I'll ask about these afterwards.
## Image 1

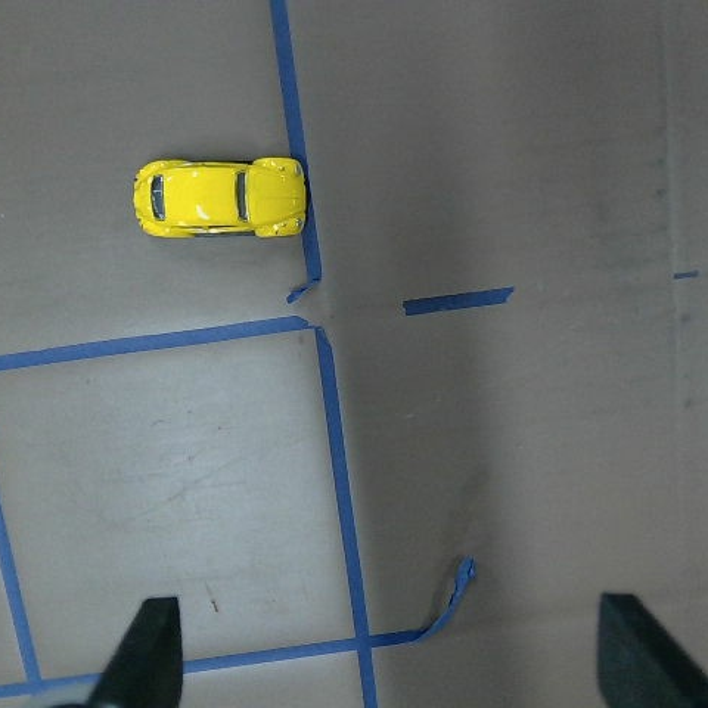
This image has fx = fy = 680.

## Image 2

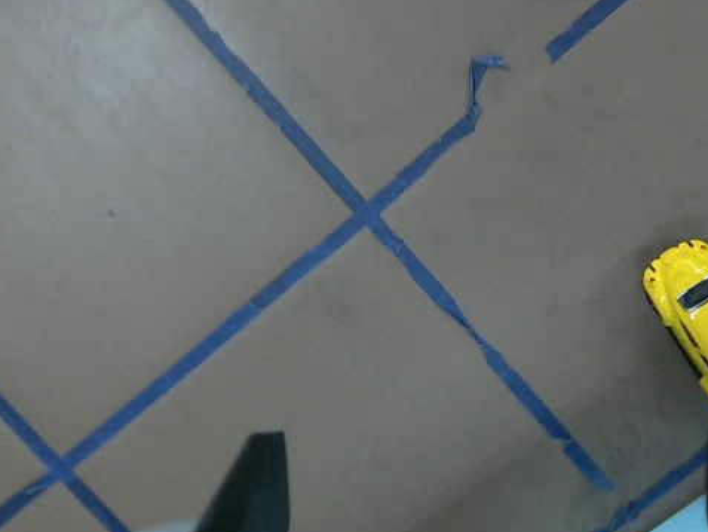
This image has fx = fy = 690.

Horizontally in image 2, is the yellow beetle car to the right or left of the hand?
right

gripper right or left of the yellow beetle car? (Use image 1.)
right

